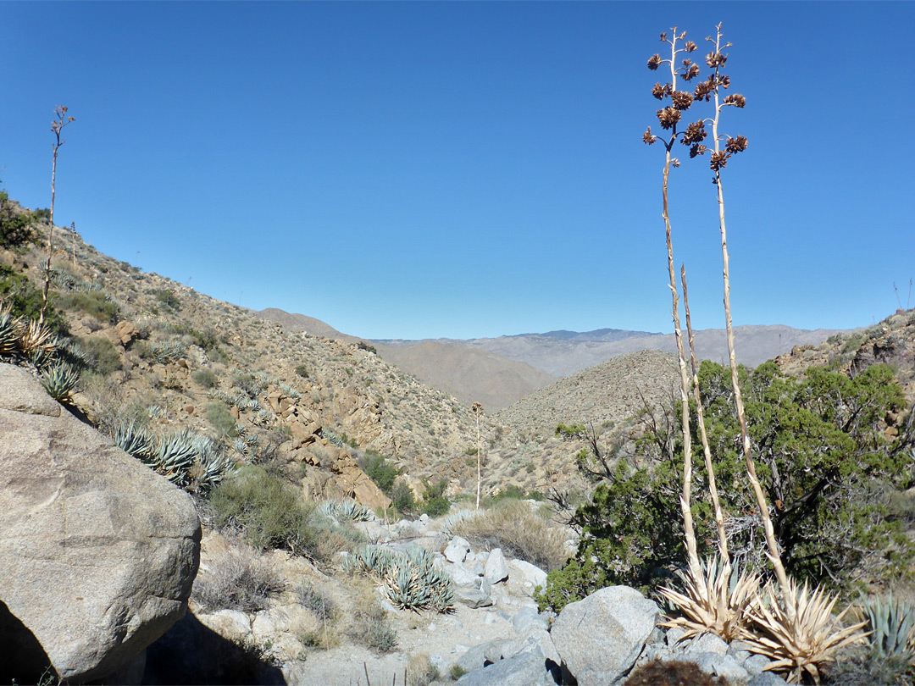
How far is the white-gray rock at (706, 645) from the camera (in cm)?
397.3
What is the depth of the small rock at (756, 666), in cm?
367.6
